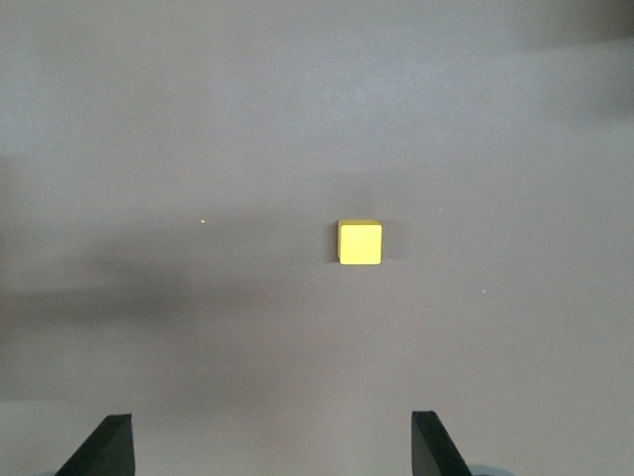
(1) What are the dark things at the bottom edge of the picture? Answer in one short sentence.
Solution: They are the two black fingers of the gripper.
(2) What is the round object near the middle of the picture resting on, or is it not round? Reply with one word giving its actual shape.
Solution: Cube
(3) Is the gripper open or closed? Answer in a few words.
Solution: It is open.
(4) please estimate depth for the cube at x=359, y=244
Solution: 23.0 inches.
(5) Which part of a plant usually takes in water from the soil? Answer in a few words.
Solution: The roots.
